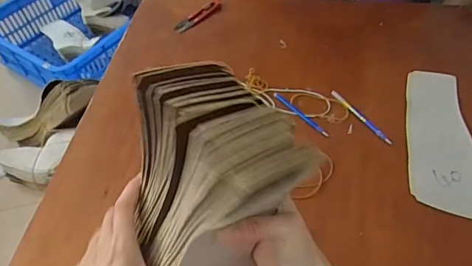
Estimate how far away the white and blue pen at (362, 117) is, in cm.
60.7
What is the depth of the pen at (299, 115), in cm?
61.8
